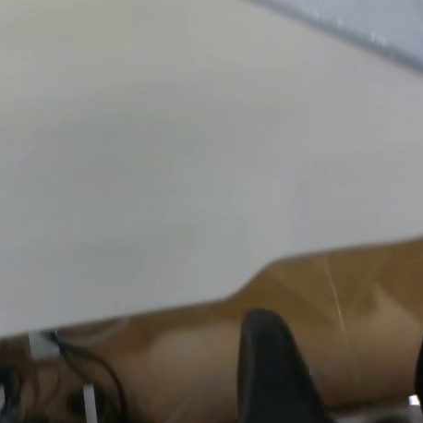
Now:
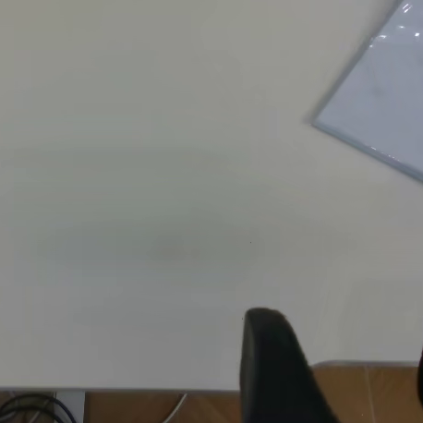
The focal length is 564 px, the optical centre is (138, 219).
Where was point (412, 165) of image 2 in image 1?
[349, 36]
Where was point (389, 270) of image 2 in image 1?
[334, 154]
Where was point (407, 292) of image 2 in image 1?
[354, 174]
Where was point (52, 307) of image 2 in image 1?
out of view
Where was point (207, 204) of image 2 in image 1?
[141, 113]
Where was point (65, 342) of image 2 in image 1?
[15, 285]
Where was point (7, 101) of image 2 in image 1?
out of view
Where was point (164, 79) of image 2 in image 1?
out of view
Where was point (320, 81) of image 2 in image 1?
out of view
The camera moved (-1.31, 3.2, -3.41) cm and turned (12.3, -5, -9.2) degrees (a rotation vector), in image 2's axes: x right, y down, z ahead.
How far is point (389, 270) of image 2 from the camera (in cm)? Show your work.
In image 1: (334, 154)
Lens distortion: small
Corrected for the turn = (334, 154) rotated by (-12.3, 5, 9.2) degrees = (390, 313)
Disparity in y = 313 - 270 = 43 px
Pixels from centre = 313 - 219 = 94 px
Depth = (focal length × move down - pixels from centre × move ahead) / disparity = (564 × 3.2 - 94 × (-3.41)) / 43 = (1804.8 - (-320.54)) / 43 = 2125.34 / 43 = 49.4 cm
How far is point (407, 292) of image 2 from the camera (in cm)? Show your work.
In image 1: (354, 174)
Lens distortion: small
Corrected for the turn = (354, 174) rotated by (-12.3, 5, 9.2) degrees = (410, 337)
Disparity in y = 337 - 292 = 45 px
Pixels from centre = 337 - 219 = 118 px
Depth = (focal length × move down - pixels from centre × move ahead) / disparity = (564 × 3.2 - 118 × (-3.41)) / 45 = (1804.8 - (-402.38)) / 45 = 2207.18 / 45 = 49.0 cm
